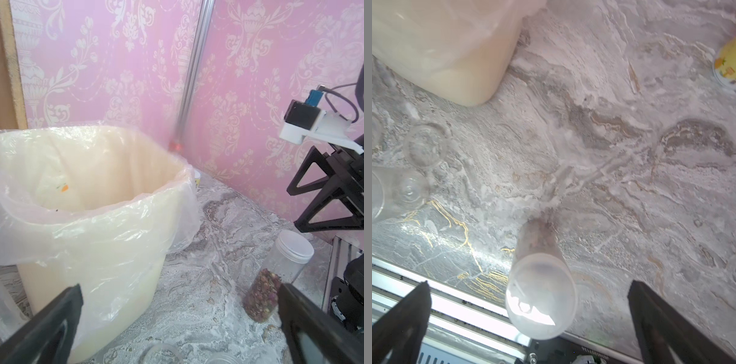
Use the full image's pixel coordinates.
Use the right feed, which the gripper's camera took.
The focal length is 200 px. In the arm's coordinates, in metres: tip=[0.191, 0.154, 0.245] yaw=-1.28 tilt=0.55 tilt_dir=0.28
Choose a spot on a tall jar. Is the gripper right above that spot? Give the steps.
Tall jar: at (539, 284)
Spot straight below the gripper: (528, 255)
Gap right in the image ≈ 0.008 m
Gap up in the image ≈ -0.018 m
Image right, in the arm's axes = (cos(yaw), sin(yaw)) = (cos(-1.28), sin(-1.28)) = (0.287, -0.958)
Image up, in the arm's axes = (-sin(yaw), cos(yaw)) = (0.958, 0.287)
Move = gap right × image right + gap up × image up = 0.008 × (0.287, -0.958) + (-0.018) × (0.958, 0.287) = (-0.015, -0.013) m
Goal = tip + move = (0.191, 0.154) + (-0.015, -0.013) = (0.176, 0.141) m
Length of the move = √((-0.015)² + (-0.013)²) = 0.01985 m
Lined up (within 0.02 m)? 0.01985 < 0.02, so yes
